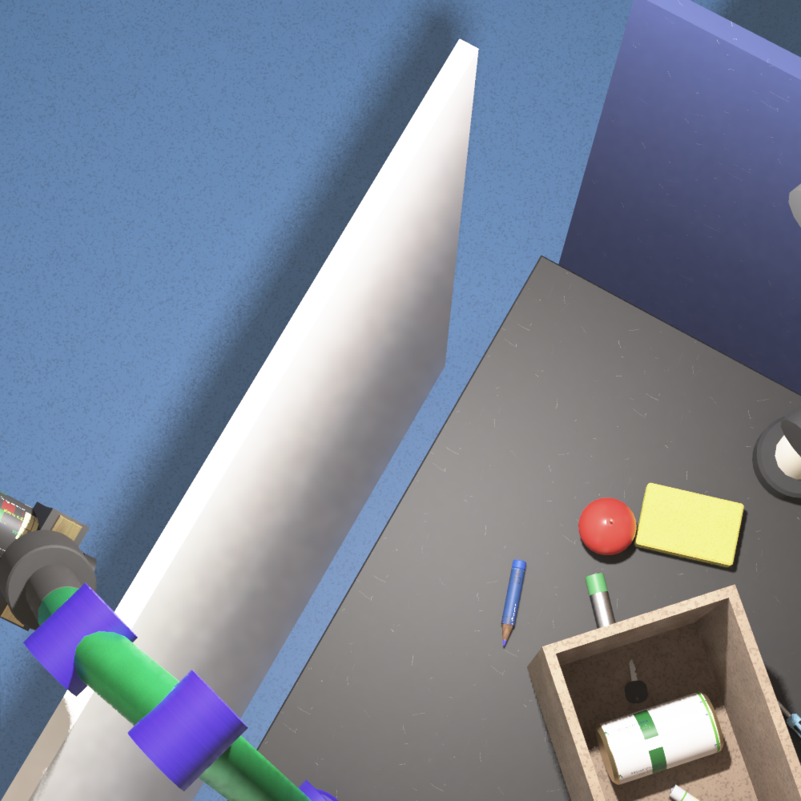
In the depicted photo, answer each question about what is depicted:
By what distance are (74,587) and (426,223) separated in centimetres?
62.2

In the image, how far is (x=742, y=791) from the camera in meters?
2.028

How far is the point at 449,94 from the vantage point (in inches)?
68.82

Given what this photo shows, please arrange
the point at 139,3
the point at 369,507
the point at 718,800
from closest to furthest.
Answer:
the point at 718,800
the point at 369,507
the point at 139,3

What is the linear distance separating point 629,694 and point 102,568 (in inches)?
42.18

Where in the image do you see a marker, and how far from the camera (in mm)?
[513,597], 2062 mm

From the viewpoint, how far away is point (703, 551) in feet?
6.770

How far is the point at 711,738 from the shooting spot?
6.496ft

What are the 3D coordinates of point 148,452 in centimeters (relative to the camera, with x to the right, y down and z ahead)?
(-38.6, 7.9, 289.9)

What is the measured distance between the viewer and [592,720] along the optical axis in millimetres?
2044

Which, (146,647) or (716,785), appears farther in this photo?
(716,785)

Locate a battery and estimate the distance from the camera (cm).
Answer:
(600, 600), 205.6 cm

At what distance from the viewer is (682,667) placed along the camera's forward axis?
6.750 feet

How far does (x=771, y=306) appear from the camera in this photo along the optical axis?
2.336 m

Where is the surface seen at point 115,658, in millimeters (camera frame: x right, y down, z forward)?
(-222, 200, 1474)

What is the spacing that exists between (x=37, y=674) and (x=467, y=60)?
142.2cm

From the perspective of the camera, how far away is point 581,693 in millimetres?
2051

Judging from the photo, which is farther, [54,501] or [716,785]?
[54,501]

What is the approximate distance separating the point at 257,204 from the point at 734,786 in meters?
1.336
